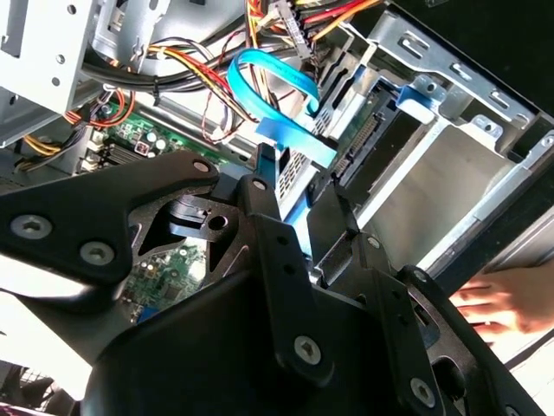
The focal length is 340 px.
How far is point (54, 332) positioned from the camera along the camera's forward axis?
0.060 m

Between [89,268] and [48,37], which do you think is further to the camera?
[48,37]

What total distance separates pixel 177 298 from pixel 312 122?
0.933ft

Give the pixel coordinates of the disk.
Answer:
[299,226]

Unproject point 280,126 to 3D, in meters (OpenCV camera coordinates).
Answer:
(0.002, -0.031, 0.133)

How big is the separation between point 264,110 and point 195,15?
181 mm

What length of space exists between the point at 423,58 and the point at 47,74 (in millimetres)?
152

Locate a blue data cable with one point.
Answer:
(282,132)

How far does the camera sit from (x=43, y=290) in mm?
62

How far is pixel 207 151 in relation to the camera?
31.3cm

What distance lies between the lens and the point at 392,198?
0.941 ft

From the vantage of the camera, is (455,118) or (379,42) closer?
(379,42)

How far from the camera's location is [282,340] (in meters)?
0.064

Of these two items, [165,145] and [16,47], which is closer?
[16,47]

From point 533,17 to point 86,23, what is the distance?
0.165 metres

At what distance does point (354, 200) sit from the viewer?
183 mm

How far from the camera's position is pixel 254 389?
2.39 inches

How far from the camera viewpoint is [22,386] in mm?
292

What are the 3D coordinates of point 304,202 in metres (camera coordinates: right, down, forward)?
(0.015, -0.002, 0.186)
